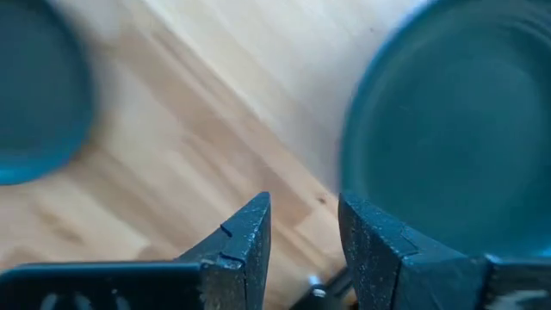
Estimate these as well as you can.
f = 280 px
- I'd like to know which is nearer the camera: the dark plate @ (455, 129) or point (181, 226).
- Pretty sure it's the dark plate @ (455, 129).
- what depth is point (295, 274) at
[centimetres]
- 36.2 centimetres or so.
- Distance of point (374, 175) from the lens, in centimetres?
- 18.6 centimetres.
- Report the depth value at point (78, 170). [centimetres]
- I'd say 30.0 centimetres.
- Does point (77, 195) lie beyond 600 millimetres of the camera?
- no
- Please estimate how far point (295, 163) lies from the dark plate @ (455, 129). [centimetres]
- That's roughly 17.8 centimetres.
